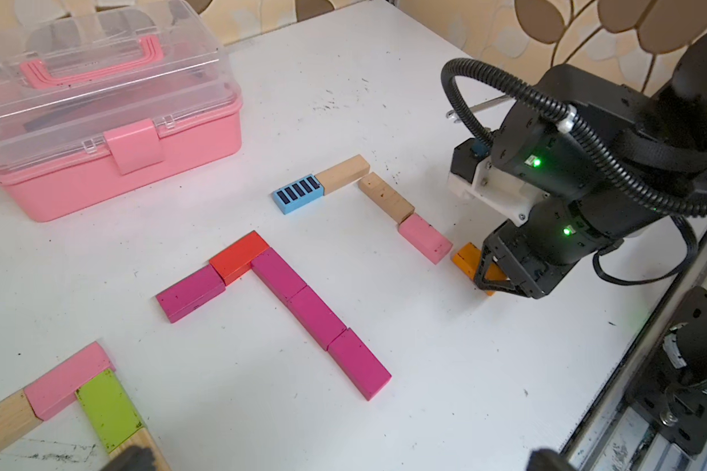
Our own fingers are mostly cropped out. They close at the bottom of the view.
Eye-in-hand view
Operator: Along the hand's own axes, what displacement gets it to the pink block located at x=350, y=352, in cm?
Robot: 0.7 cm right; 15.5 cm down; 21.8 cm forward
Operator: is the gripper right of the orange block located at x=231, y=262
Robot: yes
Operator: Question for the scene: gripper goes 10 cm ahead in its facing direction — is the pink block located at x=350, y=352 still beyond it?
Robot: yes
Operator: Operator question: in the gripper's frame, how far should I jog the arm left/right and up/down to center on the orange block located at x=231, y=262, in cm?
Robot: 11.5 cm left; 10.2 cm down
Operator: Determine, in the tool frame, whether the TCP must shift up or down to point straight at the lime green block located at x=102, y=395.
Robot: down
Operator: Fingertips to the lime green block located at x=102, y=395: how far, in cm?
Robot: 30.3 cm
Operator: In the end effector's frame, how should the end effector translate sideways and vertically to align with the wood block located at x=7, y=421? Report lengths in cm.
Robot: 26.4 cm left; 16.0 cm down
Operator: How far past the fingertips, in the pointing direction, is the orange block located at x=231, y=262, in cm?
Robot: 28.8 cm
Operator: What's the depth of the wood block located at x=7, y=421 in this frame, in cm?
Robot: 30.0 cm
